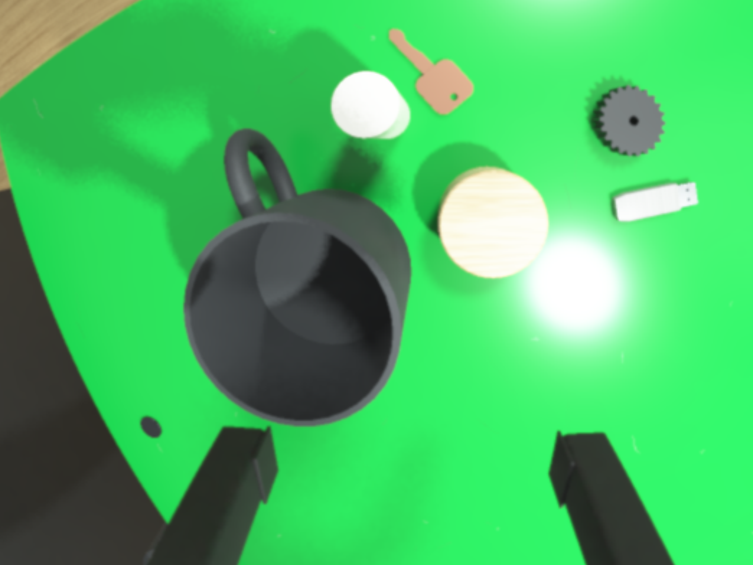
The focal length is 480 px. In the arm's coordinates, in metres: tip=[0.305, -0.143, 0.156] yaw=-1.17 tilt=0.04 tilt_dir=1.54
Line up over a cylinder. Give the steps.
Cylinder: pixel (492, 222)
Going straight down, the gripper lands at: (424, 287)
Gap right in the image: about 0.031 m
Gap up in the image: about 0.041 m
Image right, in the arm's axes = (cos(yaw), sin(yaw)) = (cos(-1.17), sin(-1.17)) = (0.390, -0.921)
Image up, in the arm's axes = (-sin(yaw), cos(yaw)) = (0.921, 0.390)
Move = gap right * image right + gap up * image up = 0.031 * (0.390, -0.921) + 0.041 * (0.921, 0.390) = (0.050, -0.013) m
Goal = tip + move = (0.305, -0.143) + (0.050, -0.013) = (0.355, -0.156) m
Distance to move = sqrt(0.050^2 + (-0.013)^2) = 0.052 m
Lined up already (within 0.02 m)? 0.052 >= 0.02, so no
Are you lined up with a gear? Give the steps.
Gear: pixel (618, 121)
Going straight down, the gripper lands at: (424, 287)
Gap right in the image: about 0.093 m
Gap up in the image: about 0.094 m
Image right, in the arm's axes = (cos(yaw), sin(yaw)) = (cos(-1.17), sin(-1.17)) = (0.390, -0.921)
Image up, in the arm's axes = (-sin(yaw), cos(yaw)) = (0.921, 0.390)
Move = gap right * image right + gap up * image up = 0.093 * (0.390, -0.921) + 0.094 * (0.921, 0.390) = (0.123, -0.049) m
Goal = tip + move = (0.305, -0.143) + (0.123, -0.049) = (0.428, -0.192) m
Distance to move = sqrt(0.123^2 + (-0.049)^2) = 0.132 m
Lined up (within 0.02 m)? 0.132 >= 0.02, so no
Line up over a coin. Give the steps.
Coin: pixel (150, 427)
Going straight down, the gripper lands at: (424, 287)
Gap right in the image: about -0.192 m
Gap up in the image: about -0.104 m
Image right, in the arm's axes = (cos(yaw), sin(yaw)) = (cos(-1.17), sin(-1.17)) = (0.390, -0.921)
Image up, in the arm's axes = (-sin(yaw), cos(yaw)) = (0.921, 0.390)
Move = gap right * image right + gap up * image up = -0.192 * (0.390, -0.921) + (-0.104) * (0.921, 0.390) = (-0.171, 0.136) m
Goal = tip + move = (0.305, -0.143) + (-0.171, 0.136) = (0.134, -0.007) m
Distance to move = sqrt((-0.171)^2 + 0.136^2) = 0.218 m
Lined up already (within 0.02 m)? 0.218 >= 0.02, so no
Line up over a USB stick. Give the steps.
USB stick: pixel (654, 201)
Going straight down, the gripper lands at: (424, 287)
Gap right in the image: about 0.120 m
Gap up in the image: about 0.056 m
Image right, in the arm's axes = (cos(yaw), sin(yaw)) = (cos(-1.17), sin(-1.17)) = (0.390, -0.921)
Image up, in the arm's axes = (-sin(yaw), cos(yaw)) = (0.921, 0.390)
Move = gap right * image right + gap up * image up = 0.120 * (0.390, -0.921) + 0.056 * (0.921, 0.390) = (0.098, -0.089) m
Goal = tip + move = (0.305, -0.143) + (0.098, -0.089) = (0.403, -0.232) m
Distance to move = sqrt(0.098^2 + (-0.089)^2) = 0.132 m
Lined up already (within 0.02 m)? 0.132 >= 0.02, so no
